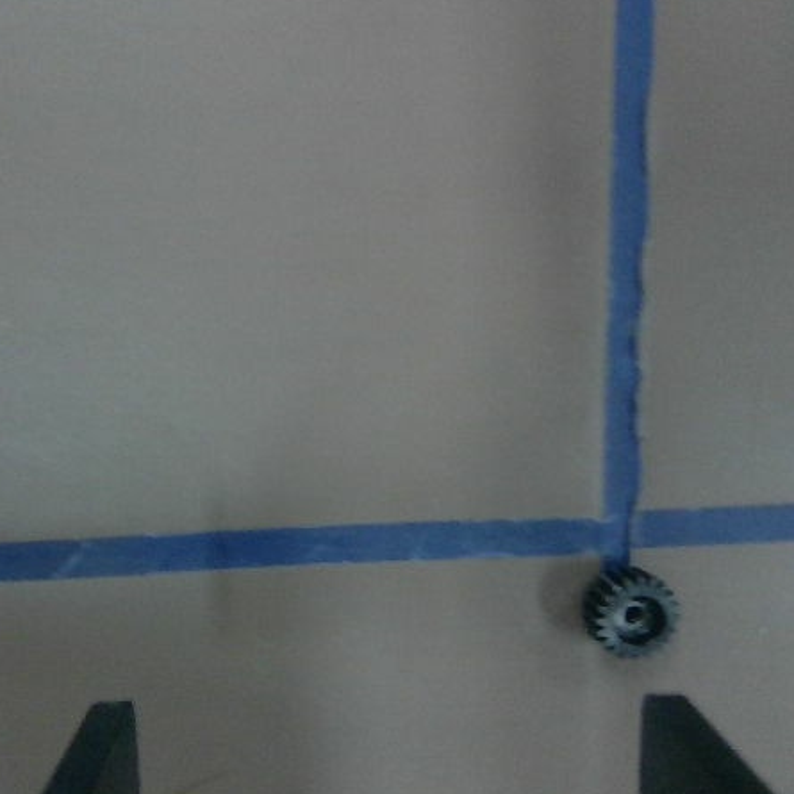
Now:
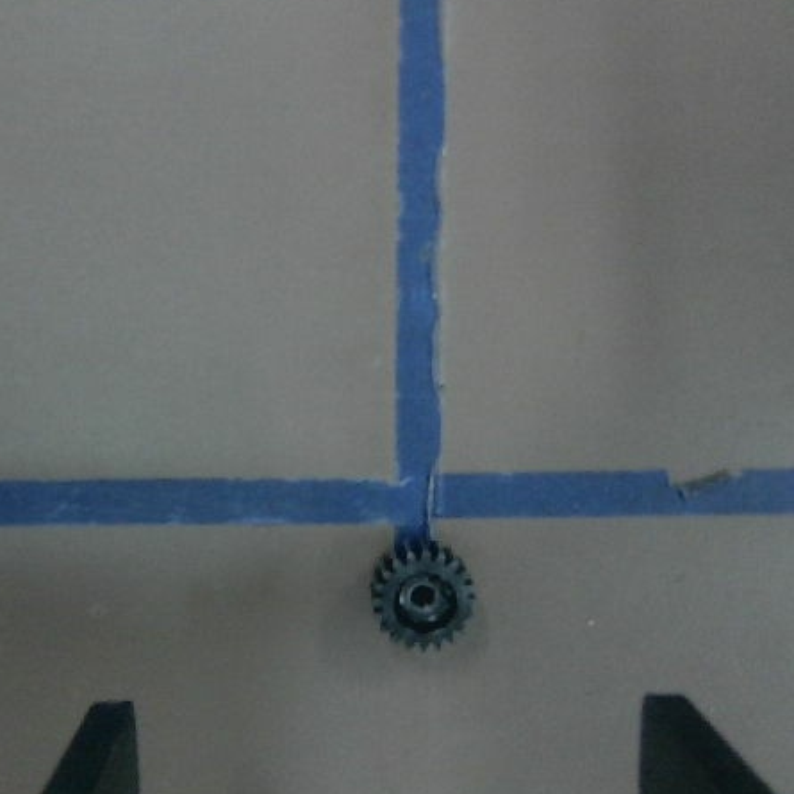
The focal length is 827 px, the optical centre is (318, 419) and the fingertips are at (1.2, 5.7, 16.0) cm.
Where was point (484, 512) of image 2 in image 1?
[675, 542]
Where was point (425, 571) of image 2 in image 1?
[637, 593]
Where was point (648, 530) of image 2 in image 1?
out of view
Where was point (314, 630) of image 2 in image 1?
[537, 646]
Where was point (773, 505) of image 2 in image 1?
out of view
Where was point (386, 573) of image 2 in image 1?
[606, 596]
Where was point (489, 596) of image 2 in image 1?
[684, 612]
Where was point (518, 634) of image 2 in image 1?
[709, 643]
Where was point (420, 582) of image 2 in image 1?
[632, 603]
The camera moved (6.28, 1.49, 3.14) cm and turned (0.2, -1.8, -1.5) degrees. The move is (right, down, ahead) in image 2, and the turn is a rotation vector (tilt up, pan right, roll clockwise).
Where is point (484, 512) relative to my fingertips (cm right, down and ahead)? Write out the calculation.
Match in image 1: (675, 542)
Lens distortion: small
Corrected for the turn = (675, 542) rotated by (-0.2, 1.8, 1.5) degrees = (703, 557)
Disparity in x = 703 - 484 = 219 px
Pixels from centre = 703 - 318 = 385 px
Depth = (focal length × move right - pixels from centre × move ahead) / disparity = (827 × 6.28 - 385 × 3.14) / 219 = (5193.56 - 1208.9) / 219 = 3984.66 / 219 = 18.2 cm
Right of the camera = (x - centre x) × depth / focal length = (484 - 318) × 18.2 / 827 = 3.7 cm
Down from the camera = (y - centre y) × depth / focal length = (512 - 419) × 18.2 / 827 = 2.0 cm
Offset = (right, down, depth) - fingertips = (3.7, 2.0, 18.2) - (1.2, 5.7, 16.0) = (2.5, -3.7, 2.2) cm
If I closed now, would that point be between the fingertips? no
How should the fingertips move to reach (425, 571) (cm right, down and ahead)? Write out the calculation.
Match in image 1: (637, 593)
Lens distortion: small
Corrected for the turn = (637, 593) rotated by (-0.2, 1.8, 1.5) degrees = (663, 607)
Disparity in x = 663 - 425 = 238 px
Pixels from centre = 663 - 318 = 345 px
Depth = (focal length × move right - pixels from centre × move ahead) / disparity = (827 × 6.28 - 345 × 3.14) / 238 = (5193.56 - 1083.3) / 238 = 4110.26 / 238 = 17.3 cm
Right of the camera = (x - centre x) × depth / focal length = (425 - 318) × 17.3 / 827 = 2.2 cm
Down from the camera = (y - centre y) × depth / focal length = (571 - 419) × 17.3 / 827 = 3.2 cm
Offset = (right, down, depth) - fingertips = (2.2, 3.2, 17.3) - (1.2, 5.7, 16.0) = (1.0, -2.5, 1.3) cm
If I closed now, would that point be between the fingertips? no
